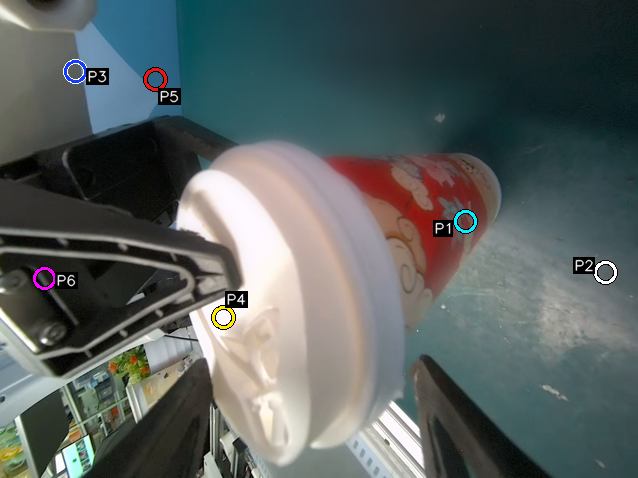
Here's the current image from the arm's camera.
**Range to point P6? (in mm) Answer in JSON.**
{"result_mm": 84}

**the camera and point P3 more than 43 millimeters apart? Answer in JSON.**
{"result": true}

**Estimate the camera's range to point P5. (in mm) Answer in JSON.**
{"result_mm": 497}

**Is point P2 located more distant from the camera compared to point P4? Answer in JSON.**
{"result": true}

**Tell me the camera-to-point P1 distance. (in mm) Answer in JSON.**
{"result_mm": 129}

